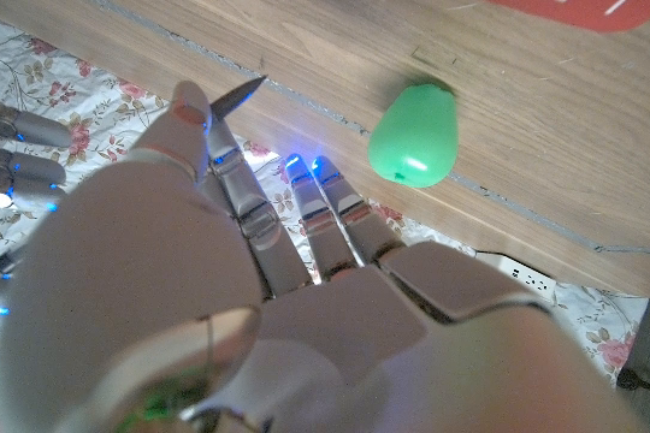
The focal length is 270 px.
Not the length, the width: how wide is the green apple near (415, 135)? -> About 0.062 m.
camera to the green apple near (415, 135) distance pls -> 0.203 m or so.
